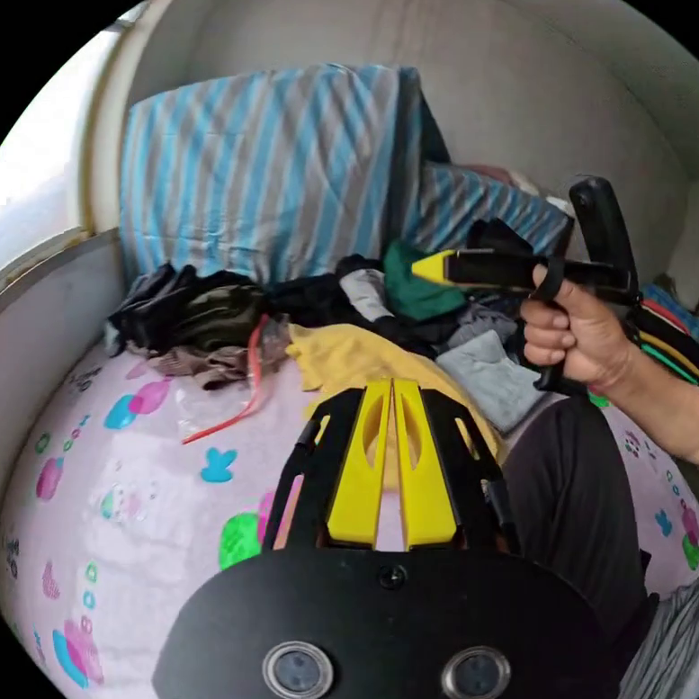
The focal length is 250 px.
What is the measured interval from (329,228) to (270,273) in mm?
320

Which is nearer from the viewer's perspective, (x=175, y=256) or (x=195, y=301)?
(x=195, y=301)

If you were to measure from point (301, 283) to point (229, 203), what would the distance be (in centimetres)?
47.9

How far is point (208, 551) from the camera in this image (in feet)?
1.137

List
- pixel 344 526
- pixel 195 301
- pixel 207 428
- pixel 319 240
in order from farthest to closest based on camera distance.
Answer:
pixel 319 240 > pixel 195 301 > pixel 207 428 > pixel 344 526

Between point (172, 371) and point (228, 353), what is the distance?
24.8 centimetres

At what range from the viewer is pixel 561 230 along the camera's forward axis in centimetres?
111.0

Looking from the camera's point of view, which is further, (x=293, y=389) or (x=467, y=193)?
(x=467, y=193)

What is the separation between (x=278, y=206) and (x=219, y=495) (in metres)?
1.009

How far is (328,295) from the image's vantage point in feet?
3.424

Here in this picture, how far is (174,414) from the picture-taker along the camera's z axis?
644 millimetres

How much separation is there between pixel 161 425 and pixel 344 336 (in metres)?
0.604

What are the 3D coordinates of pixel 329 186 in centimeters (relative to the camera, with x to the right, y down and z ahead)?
(-9.6, -65.3, 92.1)

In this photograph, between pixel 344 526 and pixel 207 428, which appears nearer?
pixel 344 526

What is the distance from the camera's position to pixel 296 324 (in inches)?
39.00

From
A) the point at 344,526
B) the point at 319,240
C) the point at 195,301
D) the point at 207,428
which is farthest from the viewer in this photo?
the point at 319,240

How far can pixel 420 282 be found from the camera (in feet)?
3.263

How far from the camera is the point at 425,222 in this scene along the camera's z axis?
1.122m

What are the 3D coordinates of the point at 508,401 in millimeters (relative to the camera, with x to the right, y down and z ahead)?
(486, 150, 667)

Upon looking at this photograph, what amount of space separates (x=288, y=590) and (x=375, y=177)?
1.158 m

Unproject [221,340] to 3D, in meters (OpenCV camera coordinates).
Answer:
(-0.424, -0.038, 0.797)

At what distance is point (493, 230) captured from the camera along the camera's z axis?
104.7 centimetres

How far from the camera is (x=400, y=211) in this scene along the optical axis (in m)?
1.056
